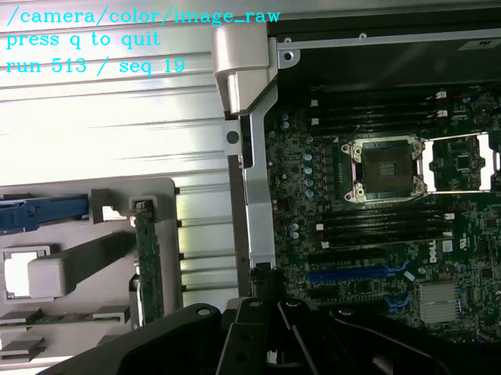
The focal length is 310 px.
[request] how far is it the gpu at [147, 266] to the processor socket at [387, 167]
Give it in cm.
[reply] 28.4 centimetres
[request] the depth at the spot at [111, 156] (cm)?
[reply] 36.9 centimetres
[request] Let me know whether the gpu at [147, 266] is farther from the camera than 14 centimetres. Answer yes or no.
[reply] yes
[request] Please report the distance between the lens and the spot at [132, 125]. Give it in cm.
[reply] 36.8 centimetres
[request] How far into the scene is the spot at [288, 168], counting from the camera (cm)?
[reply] 35.2 centimetres
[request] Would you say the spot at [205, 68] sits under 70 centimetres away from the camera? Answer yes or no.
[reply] yes
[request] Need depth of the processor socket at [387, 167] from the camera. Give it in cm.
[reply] 35.2 centimetres
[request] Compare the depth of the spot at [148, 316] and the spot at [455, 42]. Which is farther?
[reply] the spot at [148, 316]
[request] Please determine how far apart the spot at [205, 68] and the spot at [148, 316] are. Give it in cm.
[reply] 28.1 centimetres
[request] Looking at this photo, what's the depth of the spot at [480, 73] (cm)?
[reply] 32.2 centimetres
